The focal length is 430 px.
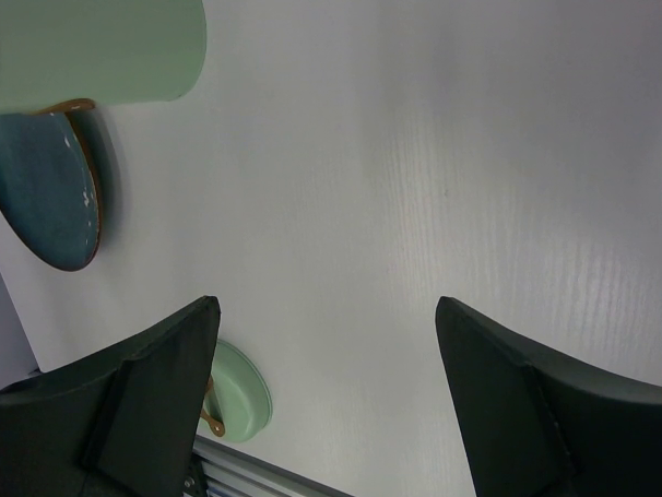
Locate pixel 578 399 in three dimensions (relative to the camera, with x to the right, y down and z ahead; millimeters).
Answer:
(38, 23, 65)

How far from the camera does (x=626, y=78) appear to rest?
0.190 m

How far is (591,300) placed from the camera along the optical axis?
23.0 centimetres

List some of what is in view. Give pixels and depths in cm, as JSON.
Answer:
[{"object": "box", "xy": [87, 45], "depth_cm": 23.3}]

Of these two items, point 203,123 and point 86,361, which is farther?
point 203,123

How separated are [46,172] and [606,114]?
500mm

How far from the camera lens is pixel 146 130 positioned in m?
0.362

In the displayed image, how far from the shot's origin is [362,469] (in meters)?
0.371

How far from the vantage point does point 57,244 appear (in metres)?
0.469

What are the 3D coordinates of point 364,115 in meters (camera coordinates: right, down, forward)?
(0.020, -0.081, 0.259)

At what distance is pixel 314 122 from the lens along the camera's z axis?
0.278 meters

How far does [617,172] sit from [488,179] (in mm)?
60

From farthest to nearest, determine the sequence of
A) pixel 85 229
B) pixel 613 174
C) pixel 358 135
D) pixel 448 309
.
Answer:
1. pixel 85 229
2. pixel 358 135
3. pixel 613 174
4. pixel 448 309

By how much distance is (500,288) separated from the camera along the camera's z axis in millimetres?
253

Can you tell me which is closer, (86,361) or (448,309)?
(86,361)

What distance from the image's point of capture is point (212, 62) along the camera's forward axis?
303mm

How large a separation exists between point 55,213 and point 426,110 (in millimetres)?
423

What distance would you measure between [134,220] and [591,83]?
1.255 ft
